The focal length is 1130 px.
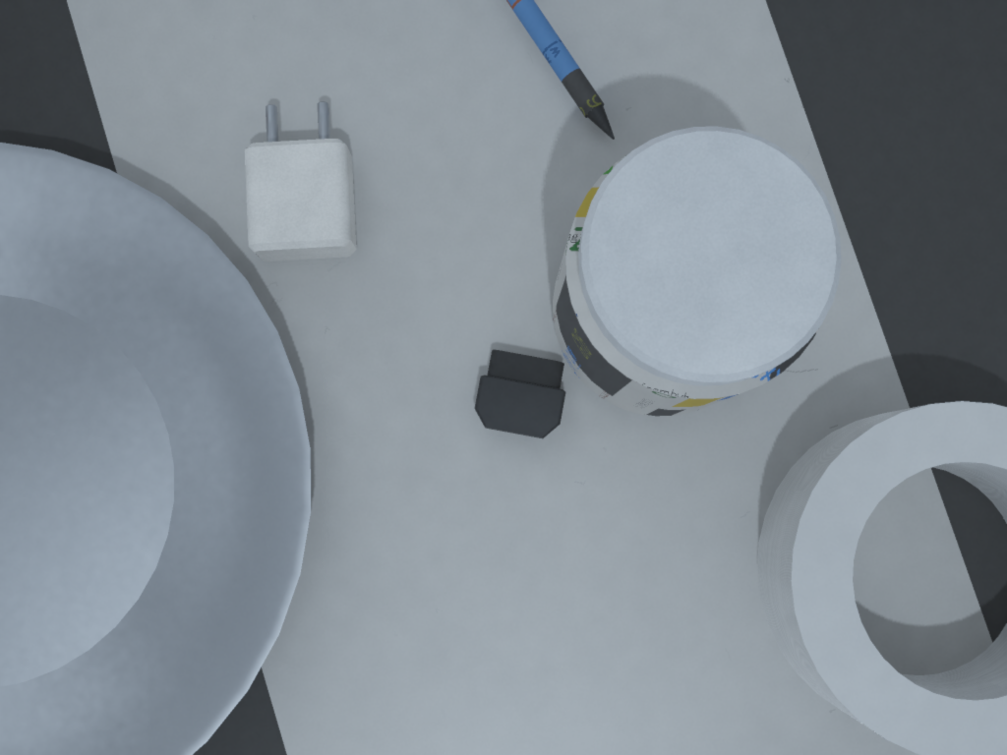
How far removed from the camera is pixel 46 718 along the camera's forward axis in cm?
39.6

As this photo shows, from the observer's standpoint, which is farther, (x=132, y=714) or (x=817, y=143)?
(x=817, y=143)

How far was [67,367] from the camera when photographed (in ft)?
1.355

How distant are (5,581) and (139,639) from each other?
2.11 inches

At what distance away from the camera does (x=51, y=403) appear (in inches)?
16.20

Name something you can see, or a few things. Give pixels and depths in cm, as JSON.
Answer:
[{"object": "jar", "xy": [695, 271], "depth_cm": 31.4}]

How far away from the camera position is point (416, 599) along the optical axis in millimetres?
410

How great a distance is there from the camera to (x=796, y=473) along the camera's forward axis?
402 millimetres

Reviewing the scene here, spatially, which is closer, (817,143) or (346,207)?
(346,207)

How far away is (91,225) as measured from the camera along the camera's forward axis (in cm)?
40.7

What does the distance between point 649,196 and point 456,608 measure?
6.83 inches

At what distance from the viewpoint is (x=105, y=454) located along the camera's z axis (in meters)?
0.410

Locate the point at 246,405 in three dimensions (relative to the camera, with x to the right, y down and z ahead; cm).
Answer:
(-9.1, 1.0, 40.1)

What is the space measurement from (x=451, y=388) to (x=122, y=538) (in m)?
0.130

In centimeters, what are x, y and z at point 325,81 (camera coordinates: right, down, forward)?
(-6.7, -11.2, 42.8)

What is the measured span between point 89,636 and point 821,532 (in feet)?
0.844

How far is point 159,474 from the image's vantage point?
16.11 inches
